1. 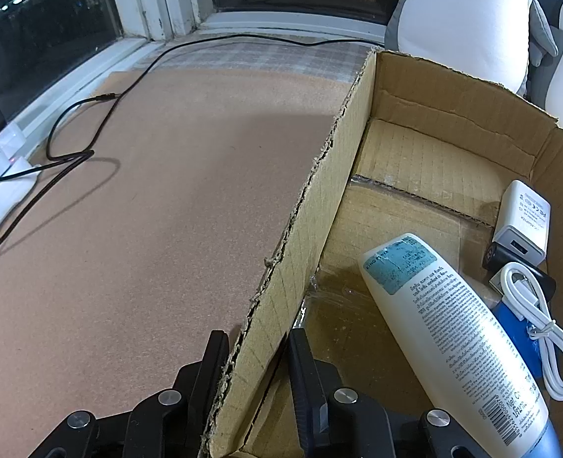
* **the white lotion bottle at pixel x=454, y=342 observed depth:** 4 in
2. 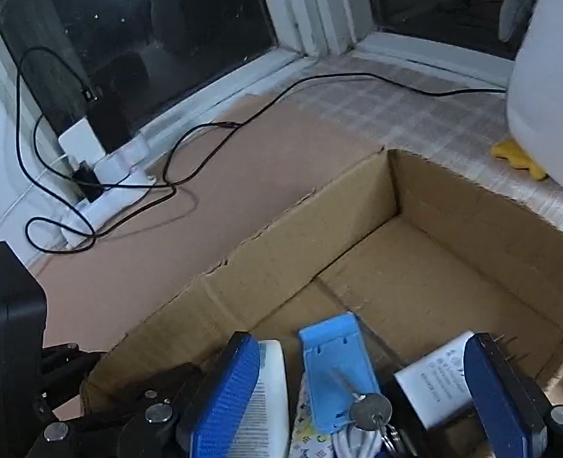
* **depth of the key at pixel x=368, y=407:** 6 in
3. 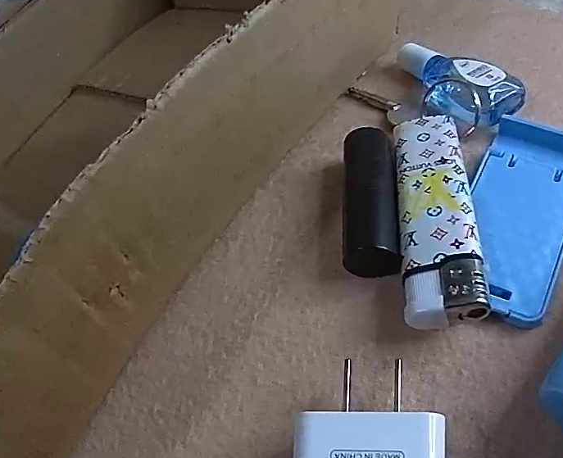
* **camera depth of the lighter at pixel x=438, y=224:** 6 in
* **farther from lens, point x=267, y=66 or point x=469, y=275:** Point x=267, y=66
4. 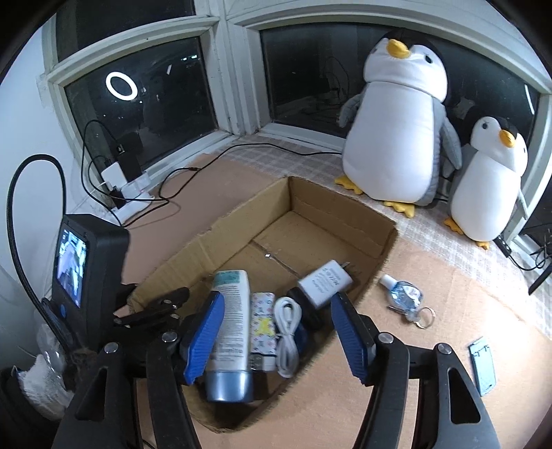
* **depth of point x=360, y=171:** 12 in
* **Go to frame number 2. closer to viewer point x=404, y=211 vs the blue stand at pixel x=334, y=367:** The blue stand at pixel x=334, y=367
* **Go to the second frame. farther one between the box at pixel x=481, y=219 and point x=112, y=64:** Point x=112, y=64
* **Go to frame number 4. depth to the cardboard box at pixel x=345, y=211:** 10 in
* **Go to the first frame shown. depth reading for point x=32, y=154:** 9 in
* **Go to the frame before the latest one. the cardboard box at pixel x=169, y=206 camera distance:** 6 in
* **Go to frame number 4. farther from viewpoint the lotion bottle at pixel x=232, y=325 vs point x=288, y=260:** Point x=288, y=260
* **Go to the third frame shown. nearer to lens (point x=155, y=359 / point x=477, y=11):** Point x=155, y=359
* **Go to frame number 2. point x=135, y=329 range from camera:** 8 in
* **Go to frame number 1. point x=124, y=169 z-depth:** 8 in
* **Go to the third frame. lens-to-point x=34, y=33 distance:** 9 in
